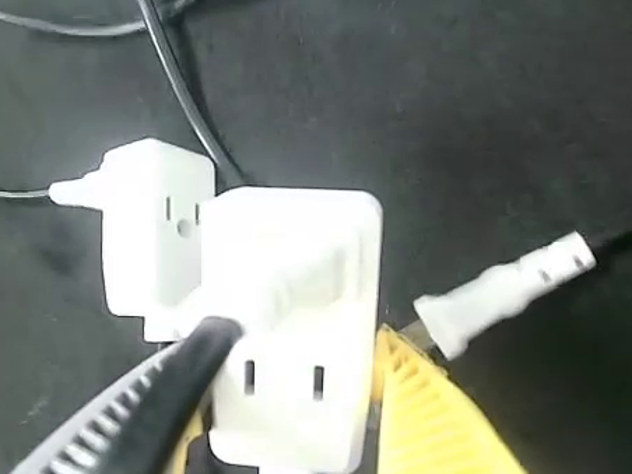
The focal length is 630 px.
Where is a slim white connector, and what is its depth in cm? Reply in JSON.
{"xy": [456, 316], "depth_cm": 15.2}
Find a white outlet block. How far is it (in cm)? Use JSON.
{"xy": [291, 396], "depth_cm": 11.8}
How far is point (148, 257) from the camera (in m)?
0.178
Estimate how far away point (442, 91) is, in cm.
17.4
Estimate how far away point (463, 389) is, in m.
0.162
